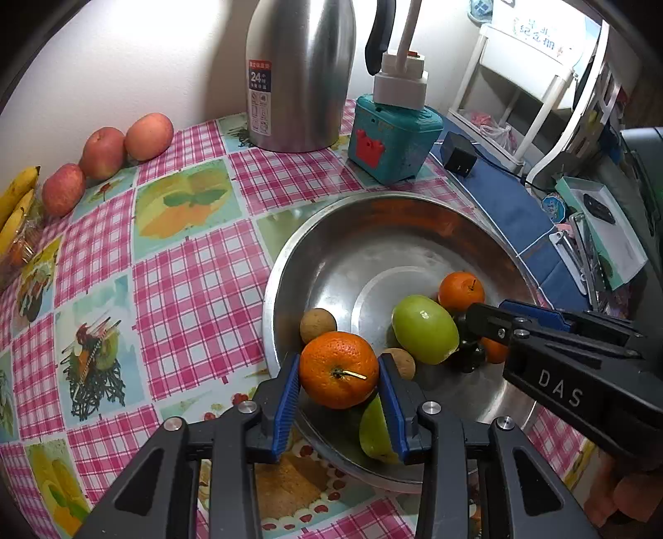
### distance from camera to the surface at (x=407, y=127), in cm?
The camera is 19.0 cm from the surface at (x=407, y=127).

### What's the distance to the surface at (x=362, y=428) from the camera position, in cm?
The surface at (x=362, y=428) sits about 12.5 cm away.

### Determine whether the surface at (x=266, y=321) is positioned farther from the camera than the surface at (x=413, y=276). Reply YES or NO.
NO

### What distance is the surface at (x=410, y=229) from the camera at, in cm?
Its depth is about 22.1 cm.

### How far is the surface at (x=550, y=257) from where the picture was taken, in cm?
26.5 cm.

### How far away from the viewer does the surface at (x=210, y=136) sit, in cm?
27.5 cm or so.

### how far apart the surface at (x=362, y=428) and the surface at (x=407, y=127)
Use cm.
Straight line: 24.0 cm.

